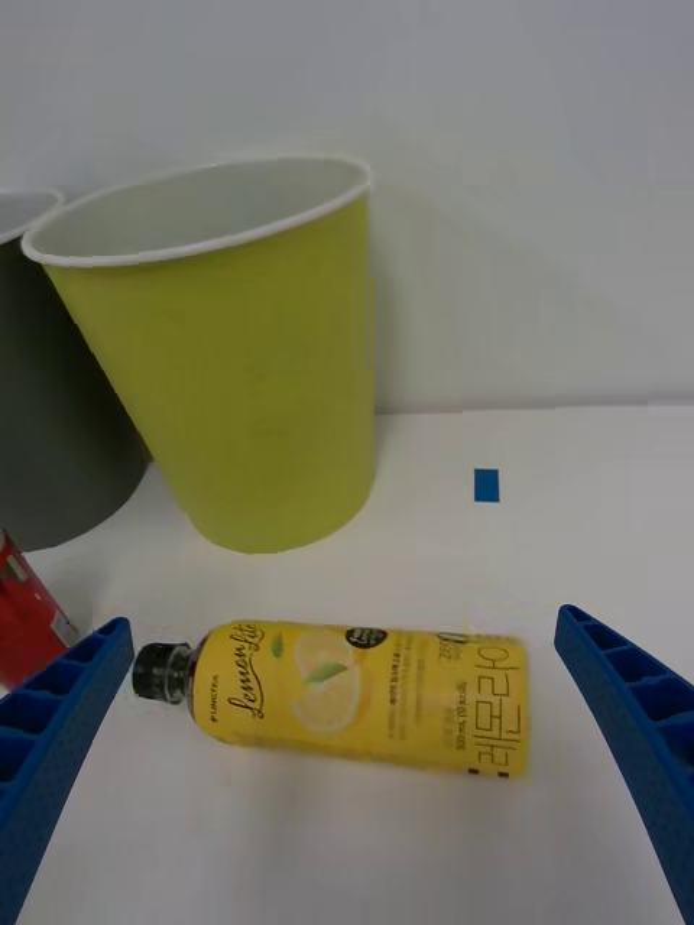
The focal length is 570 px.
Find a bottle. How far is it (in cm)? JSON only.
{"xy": [447, 701], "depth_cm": 25.2}
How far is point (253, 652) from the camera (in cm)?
28.0
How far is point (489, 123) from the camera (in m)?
0.374
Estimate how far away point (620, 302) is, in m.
0.446
